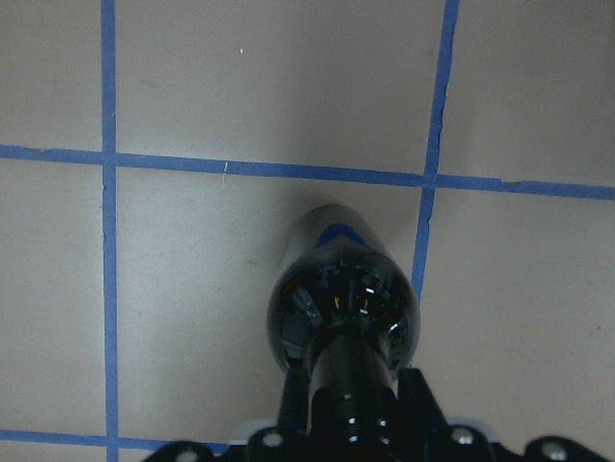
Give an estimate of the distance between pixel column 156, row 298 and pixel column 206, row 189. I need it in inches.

They're about 3.8 inches apart.

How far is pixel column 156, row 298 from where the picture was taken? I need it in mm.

It's about 375 millimetres away.

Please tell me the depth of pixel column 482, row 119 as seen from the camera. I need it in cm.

That's 34.2 centimetres.

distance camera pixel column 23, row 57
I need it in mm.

I'd estimate 338 millimetres.

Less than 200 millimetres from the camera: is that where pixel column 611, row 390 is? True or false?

false

